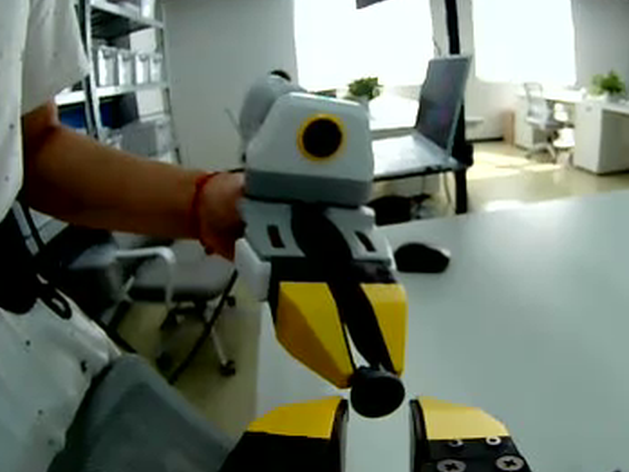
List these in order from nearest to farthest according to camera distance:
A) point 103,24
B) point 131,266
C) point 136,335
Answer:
point 131,266
point 136,335
point 103,24

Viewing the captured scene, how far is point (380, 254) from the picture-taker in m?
0.208

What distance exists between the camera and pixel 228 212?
0.274 metres

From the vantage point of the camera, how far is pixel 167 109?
3.079m

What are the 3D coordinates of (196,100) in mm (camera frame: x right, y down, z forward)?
(-1375, -1500, 4027)

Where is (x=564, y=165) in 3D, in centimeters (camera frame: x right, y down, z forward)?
(273.4, -76.9, 353.9)

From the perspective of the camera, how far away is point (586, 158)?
3.235 metres

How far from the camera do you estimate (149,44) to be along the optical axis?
292.8 centimetres

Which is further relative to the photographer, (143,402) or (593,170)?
(593,170)

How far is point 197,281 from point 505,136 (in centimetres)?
454.6

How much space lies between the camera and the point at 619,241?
57.6cm

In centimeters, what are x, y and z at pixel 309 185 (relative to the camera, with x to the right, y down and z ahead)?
(-0.3, -3.0, 22.7)

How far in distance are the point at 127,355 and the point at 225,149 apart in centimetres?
417.7

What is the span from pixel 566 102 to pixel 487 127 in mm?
1227

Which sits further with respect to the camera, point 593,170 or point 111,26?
point 593,170

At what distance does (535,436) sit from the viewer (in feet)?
0.951

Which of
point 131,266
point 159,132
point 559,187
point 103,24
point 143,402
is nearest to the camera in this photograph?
point 143,402

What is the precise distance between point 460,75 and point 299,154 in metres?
0.724

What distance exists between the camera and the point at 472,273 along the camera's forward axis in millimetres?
579

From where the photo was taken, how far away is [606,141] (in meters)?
2.968

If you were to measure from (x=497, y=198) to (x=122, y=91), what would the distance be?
9.594 ft

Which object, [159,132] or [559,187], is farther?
[559,187]

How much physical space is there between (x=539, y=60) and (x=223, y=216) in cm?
532.9
